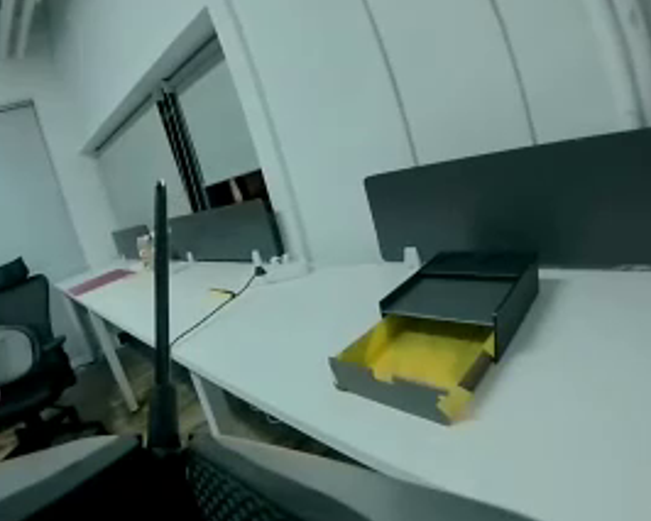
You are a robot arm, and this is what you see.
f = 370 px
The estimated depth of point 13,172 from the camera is 2.19 meters.
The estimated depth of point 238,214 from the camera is 1.44 meters.
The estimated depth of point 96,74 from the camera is 1.98 meters.
